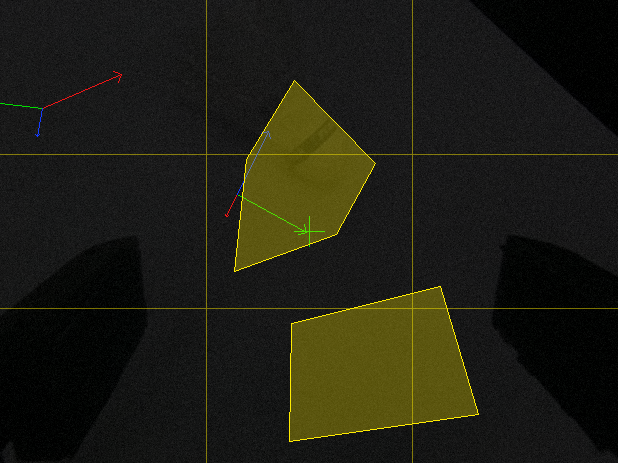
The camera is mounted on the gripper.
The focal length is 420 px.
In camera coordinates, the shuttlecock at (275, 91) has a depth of 16.7 cm.
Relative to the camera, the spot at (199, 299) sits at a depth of 15.4 cm.
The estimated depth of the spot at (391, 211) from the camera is 21.0 cm.
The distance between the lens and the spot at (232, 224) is 17.2 cm.
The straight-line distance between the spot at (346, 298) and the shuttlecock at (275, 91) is 9.0 cm.
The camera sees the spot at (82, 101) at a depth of 16.9 cm.
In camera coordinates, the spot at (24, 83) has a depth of 16.2 cm.
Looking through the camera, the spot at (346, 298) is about 18.0 cm away.
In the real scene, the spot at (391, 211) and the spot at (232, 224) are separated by 8.1 cm, point to point.
